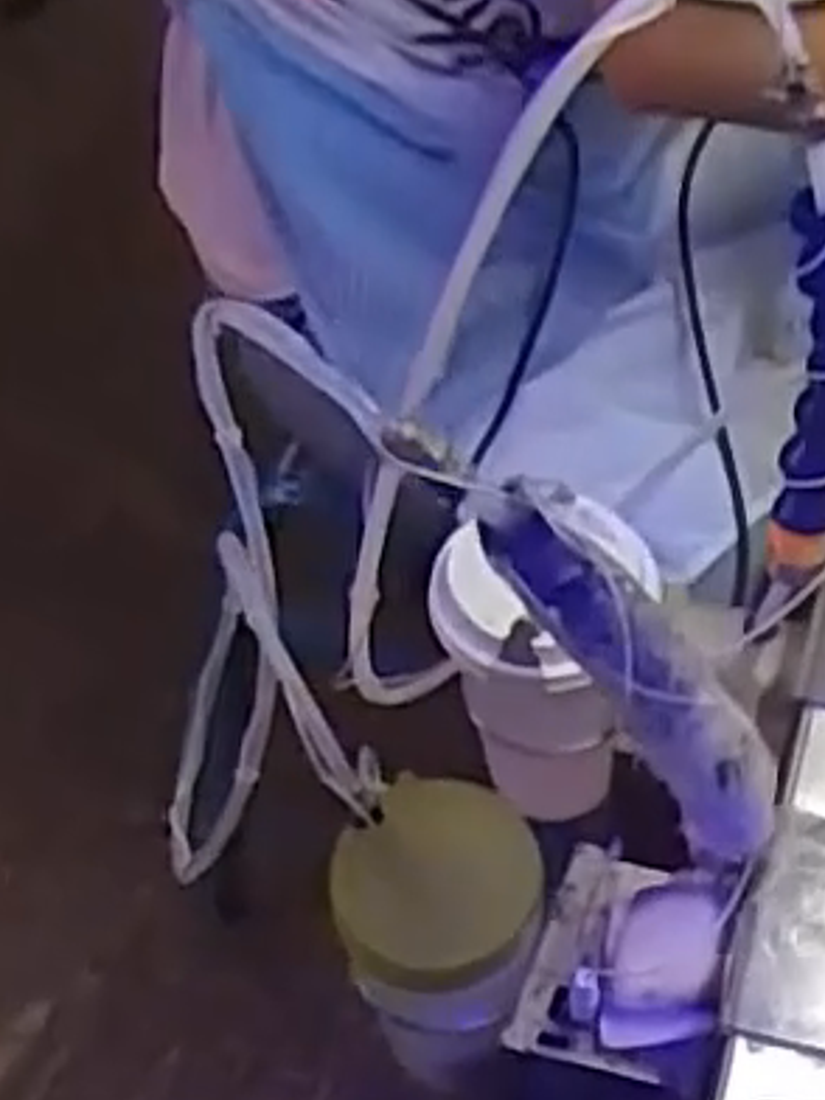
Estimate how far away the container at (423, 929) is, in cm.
60.5
